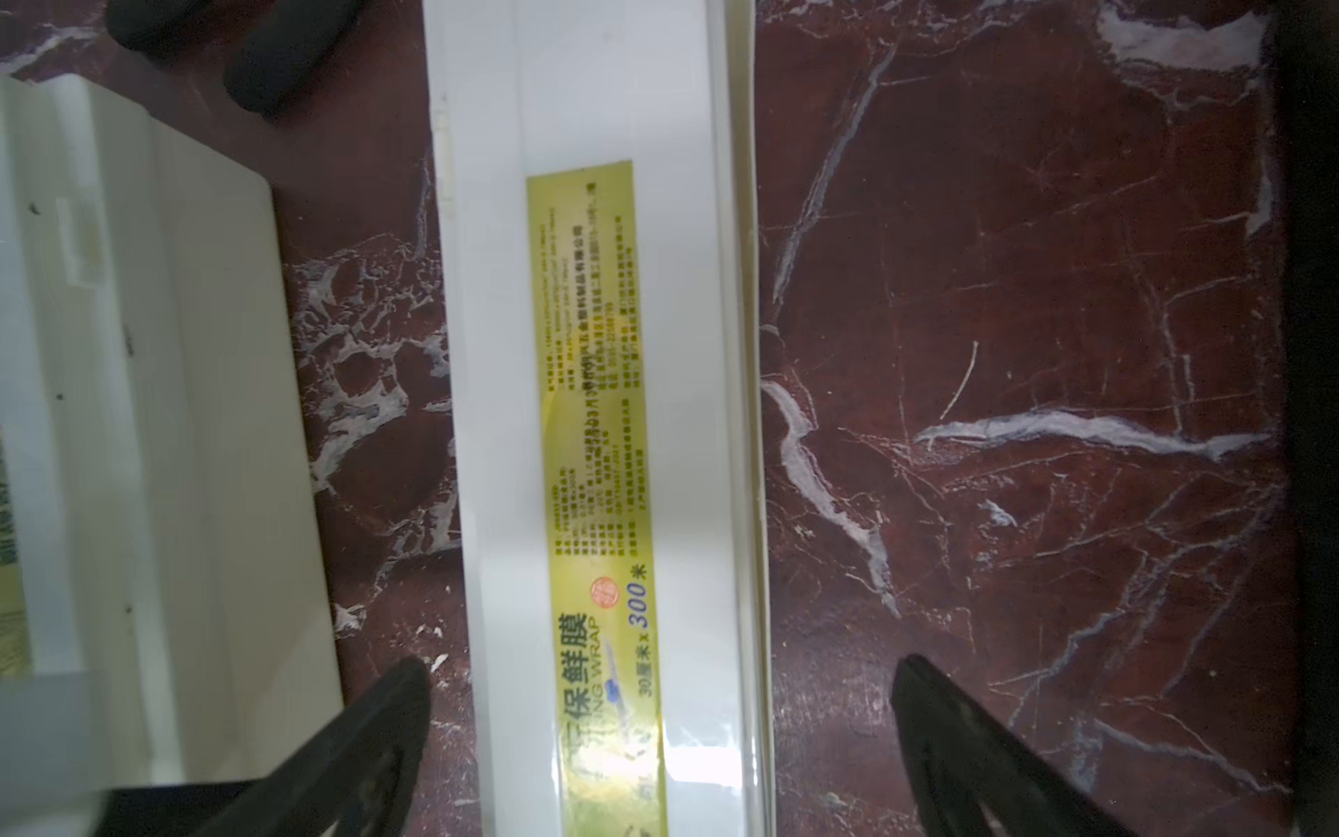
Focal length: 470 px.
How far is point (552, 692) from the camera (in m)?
0.13
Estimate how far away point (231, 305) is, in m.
0.22
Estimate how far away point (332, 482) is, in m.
0.25
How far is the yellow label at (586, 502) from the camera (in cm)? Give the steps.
Physical size ≈ 2.8 cm
Endpoints: (547, 504), (648, 499)
Apparent size = √((648 − 547)² + (504 − 499)²) = 101 px
Depth = focal length × physical size / apparent size = 470 × 2.8 / 101 = 13.0 cm
